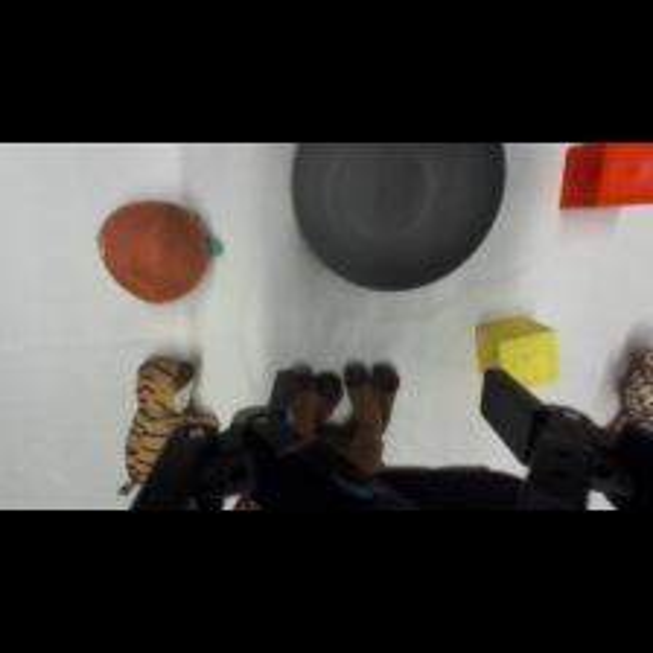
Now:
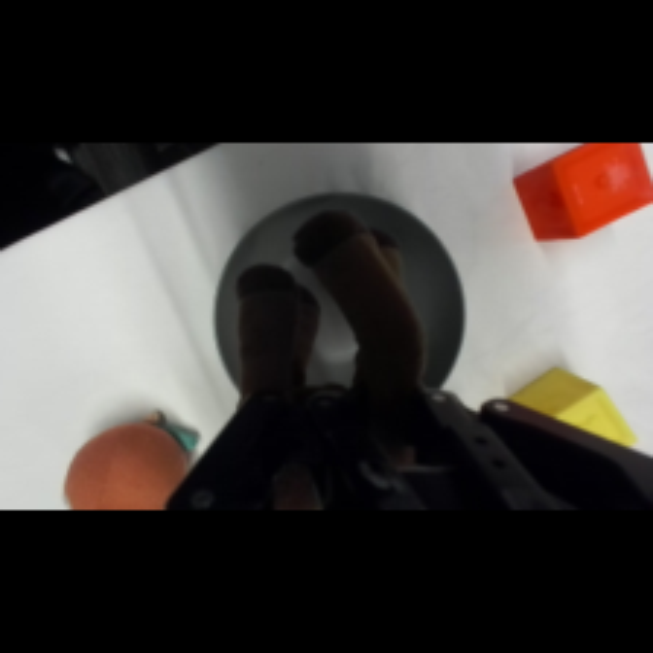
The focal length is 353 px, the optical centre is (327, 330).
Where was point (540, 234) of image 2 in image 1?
[565, 202]
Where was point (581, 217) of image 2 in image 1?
[607, 191]
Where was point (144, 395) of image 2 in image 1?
[188, 191]
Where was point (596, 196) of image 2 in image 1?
[624, 180]
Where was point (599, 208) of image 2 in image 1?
[621, 190]
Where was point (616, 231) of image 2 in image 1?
[617, 229]
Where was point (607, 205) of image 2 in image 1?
[628, 191]
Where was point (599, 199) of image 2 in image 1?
[625, 183]
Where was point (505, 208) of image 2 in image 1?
[550, 170]
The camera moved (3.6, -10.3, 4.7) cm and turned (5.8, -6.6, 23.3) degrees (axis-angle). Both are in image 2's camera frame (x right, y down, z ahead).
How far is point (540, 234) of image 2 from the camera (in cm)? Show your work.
In image 1: (565, 202)
Lens distortion: small
Corrected for the turn = (565, 202) rotated by (-5.8, 6.6, -23.3) degrees = (547, 139)
Shift in y = 139 - 234 = -95 px
Pixels from centre = 139 - 330 = -191 px
Depth = (focal length * move down - pixels from centre * move ahead) / shift = (353 * (-10.3) - (-191) * 4.7) / (-95) = (-3635.9 - (-897.7)) / (-95) = -2738.2 / (-95) = 28.8 cm
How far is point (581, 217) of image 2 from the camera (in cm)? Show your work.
In image 1: (607, 191)
Lens distortion: small
Corrected for the turn = (607, 191) rotated by (-5.8, 6.6, -23.3) degrees = (584, 110)
Shift in y = 110 - 217 = -107 px
Pixels from centre = 110 - 330 = -220 px
Depth = (focal length * move down - pixels from centre * move ahead) / shift = (353 * (-10.3) - (-220) * 4.7) / (-107) = (-3635.9 - (-1034)) / (-107) = -2601.9 / (-107) = 24.3 cm
